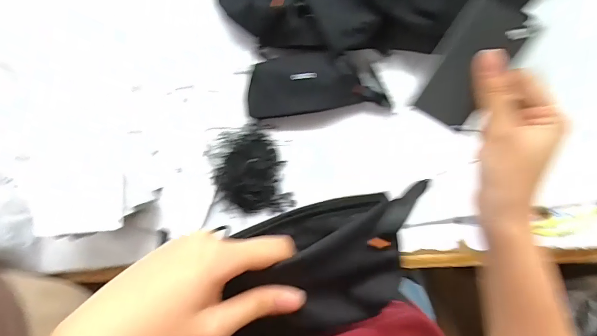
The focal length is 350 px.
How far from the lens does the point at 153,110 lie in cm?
56.3

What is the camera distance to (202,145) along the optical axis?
0.557 meters

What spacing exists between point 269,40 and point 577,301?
0.730m

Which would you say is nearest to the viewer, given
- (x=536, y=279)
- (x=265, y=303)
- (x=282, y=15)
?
(x=265, y=303)

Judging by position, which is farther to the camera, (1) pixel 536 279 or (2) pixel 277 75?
(2) pixel 277 75

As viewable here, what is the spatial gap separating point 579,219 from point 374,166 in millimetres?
311

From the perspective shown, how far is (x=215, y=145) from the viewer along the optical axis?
0.546 meters

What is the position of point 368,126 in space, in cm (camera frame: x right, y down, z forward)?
(10.9, -6.6, 55.0)

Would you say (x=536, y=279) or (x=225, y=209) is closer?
(x=536, y=279)

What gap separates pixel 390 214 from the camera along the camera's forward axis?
24.2 cm

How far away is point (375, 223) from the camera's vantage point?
238 mm

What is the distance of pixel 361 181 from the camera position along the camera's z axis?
0.527 meters

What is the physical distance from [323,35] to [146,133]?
0.314 metres

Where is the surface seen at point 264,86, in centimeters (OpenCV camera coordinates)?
(-5.1, -12.5, 53.3)

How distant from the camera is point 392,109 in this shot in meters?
0.546

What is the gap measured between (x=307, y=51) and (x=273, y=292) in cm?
41.3

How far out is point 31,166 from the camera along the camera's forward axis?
1.693 ft

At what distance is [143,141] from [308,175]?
0.266 metres

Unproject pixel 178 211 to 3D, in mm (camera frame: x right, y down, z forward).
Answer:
(-185, 67, 537)

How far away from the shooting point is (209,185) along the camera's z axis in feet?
1.755

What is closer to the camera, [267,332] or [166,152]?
[267,332]

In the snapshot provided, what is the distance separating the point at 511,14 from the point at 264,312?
0.562 m

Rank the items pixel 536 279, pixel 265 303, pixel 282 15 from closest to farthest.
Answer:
pixel 265 303
pixel 536 279
pixel 282 15
